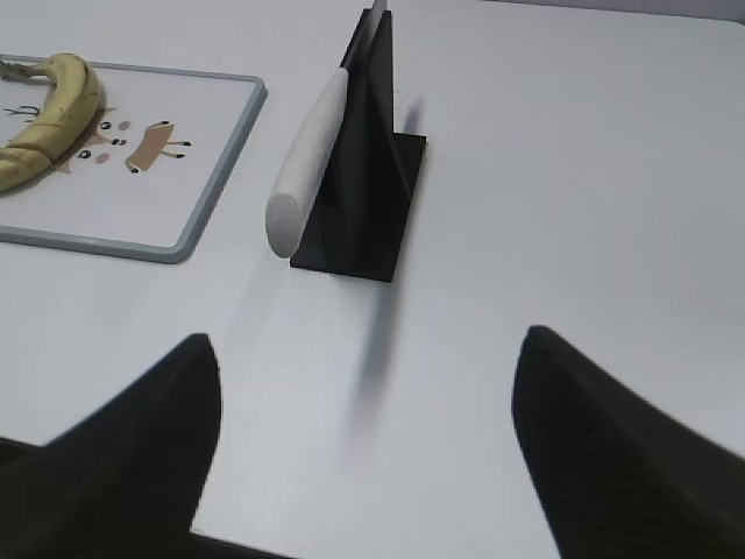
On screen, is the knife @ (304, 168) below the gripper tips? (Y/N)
N

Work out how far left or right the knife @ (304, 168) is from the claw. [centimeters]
2.9 cm left

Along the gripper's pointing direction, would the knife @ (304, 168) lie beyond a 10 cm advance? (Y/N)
Y

